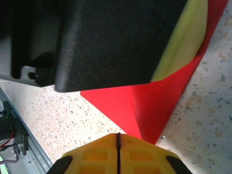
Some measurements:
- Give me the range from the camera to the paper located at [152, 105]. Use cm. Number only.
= 10
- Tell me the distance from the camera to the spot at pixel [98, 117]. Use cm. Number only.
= 14
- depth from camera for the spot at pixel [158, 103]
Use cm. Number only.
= 10
